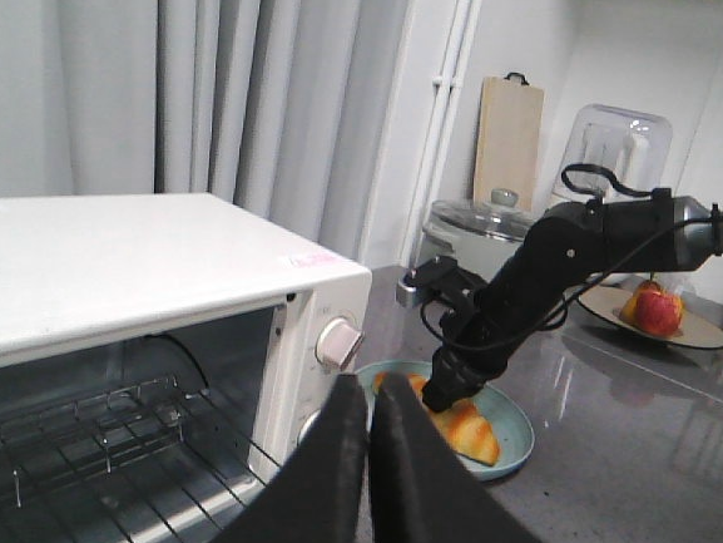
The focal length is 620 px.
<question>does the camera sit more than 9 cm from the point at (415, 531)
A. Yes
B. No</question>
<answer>B</answer>
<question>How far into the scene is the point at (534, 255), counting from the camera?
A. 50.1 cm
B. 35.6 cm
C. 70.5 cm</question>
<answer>A</answer>
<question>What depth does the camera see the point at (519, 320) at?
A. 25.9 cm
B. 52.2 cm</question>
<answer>B</answer>
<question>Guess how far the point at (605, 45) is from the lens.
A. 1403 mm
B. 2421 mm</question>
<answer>A</answer>
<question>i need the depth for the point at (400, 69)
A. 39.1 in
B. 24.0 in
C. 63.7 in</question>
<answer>A</answer>
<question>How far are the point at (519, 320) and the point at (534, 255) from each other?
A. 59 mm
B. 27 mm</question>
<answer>A</answer>
